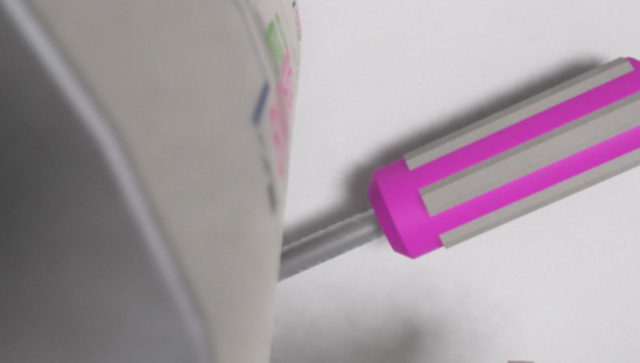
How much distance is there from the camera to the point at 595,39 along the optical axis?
13.1 cm

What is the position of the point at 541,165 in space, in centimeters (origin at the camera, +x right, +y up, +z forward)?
(4.3, 0.3, 11.8)

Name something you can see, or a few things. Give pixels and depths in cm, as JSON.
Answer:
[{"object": "can", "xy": [67, 179], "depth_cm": 1.4}, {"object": "screwdriver", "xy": [507, 165], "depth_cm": 11.8}]

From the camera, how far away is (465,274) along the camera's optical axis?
0.150 m

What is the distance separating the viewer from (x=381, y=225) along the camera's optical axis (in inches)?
4.93

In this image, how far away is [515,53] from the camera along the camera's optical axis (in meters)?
0.132

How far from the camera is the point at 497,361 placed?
159 millimetres

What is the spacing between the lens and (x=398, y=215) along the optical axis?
12.2cm

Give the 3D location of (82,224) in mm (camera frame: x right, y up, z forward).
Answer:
(-6, -1, 15)

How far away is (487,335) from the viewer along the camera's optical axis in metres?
0.157

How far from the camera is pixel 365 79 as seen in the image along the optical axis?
0.133 m
